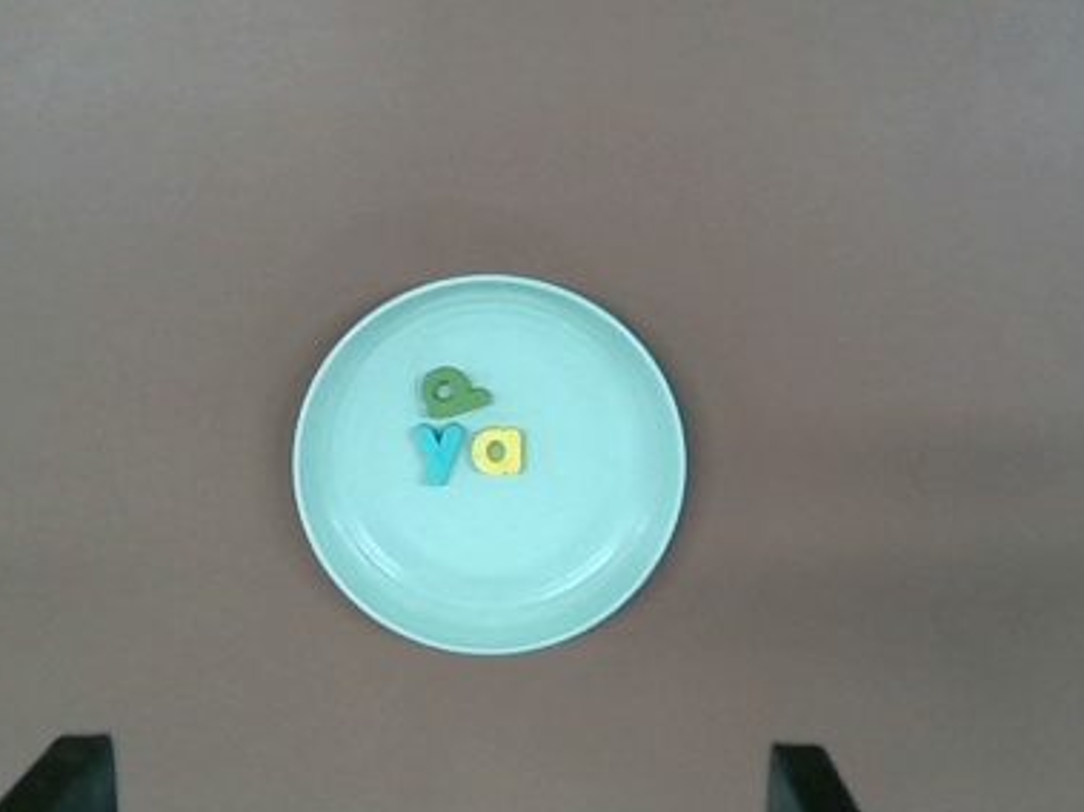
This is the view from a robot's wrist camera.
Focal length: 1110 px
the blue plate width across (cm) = 19.8
